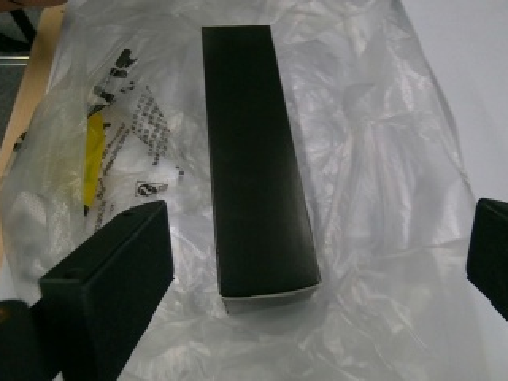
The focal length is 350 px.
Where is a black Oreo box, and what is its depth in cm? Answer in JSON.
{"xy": [267, 257], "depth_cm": 16.5}
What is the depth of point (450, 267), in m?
0.236
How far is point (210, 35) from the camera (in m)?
0.230
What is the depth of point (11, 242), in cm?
17.2
